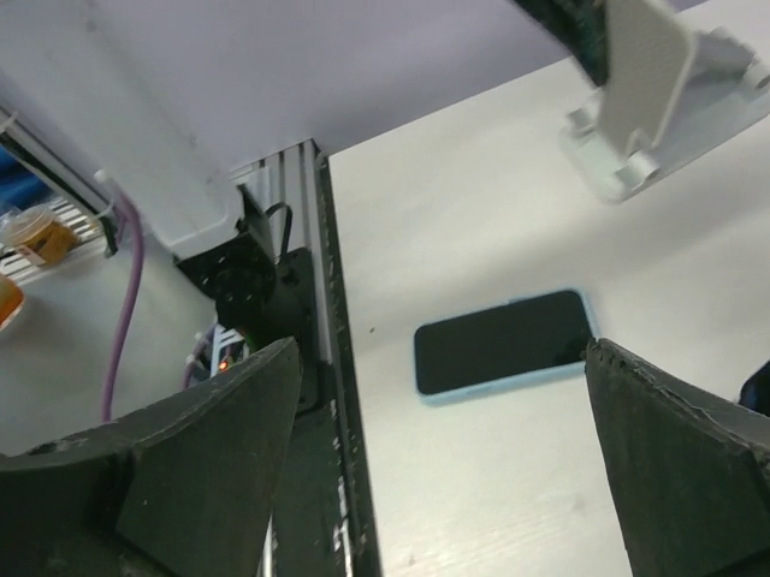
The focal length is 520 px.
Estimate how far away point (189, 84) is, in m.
0.62
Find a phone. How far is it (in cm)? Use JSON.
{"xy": [497, 349], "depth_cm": 41.6}
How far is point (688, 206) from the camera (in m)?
0.45
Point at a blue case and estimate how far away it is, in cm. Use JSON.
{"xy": [546, 375], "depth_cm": 39.3}
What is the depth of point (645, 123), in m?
0.27
